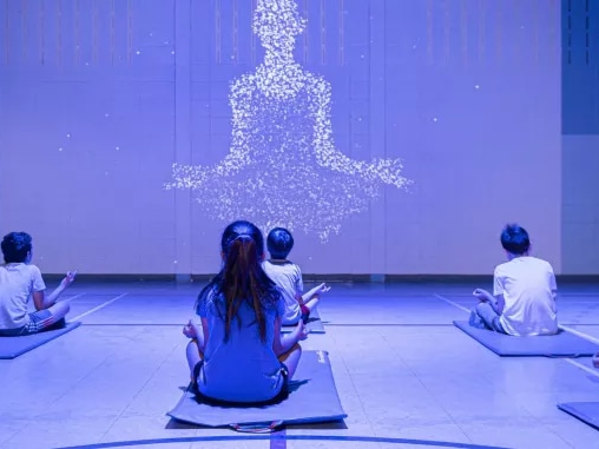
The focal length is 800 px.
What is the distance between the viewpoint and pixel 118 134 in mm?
10978

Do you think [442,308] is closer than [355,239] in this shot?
Yes

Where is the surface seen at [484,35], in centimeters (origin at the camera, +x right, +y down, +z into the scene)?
(253, -259, 1103)

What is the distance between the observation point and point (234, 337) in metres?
3.39

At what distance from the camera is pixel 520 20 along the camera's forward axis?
36.0 feet

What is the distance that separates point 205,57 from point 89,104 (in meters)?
1.75

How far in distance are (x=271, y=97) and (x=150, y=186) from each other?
208 centimetres

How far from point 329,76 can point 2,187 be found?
15.7ft

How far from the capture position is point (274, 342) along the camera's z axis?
356cm

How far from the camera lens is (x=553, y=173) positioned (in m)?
11.1

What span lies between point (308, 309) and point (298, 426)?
8.19ft

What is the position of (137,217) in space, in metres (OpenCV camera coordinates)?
(-2.25, -0.10, 11.01)

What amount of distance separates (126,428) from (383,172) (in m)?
8.02

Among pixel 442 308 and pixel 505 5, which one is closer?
pixel 442 308

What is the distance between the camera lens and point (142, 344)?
18.4ft

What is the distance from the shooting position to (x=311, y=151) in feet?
35.9

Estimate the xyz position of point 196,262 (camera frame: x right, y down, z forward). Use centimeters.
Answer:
(-143, 52, 1101)

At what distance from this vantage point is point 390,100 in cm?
1101

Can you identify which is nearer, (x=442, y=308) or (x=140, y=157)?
(x=442, y=308)

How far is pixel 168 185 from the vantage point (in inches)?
432

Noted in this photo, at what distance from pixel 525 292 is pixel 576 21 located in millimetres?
6703
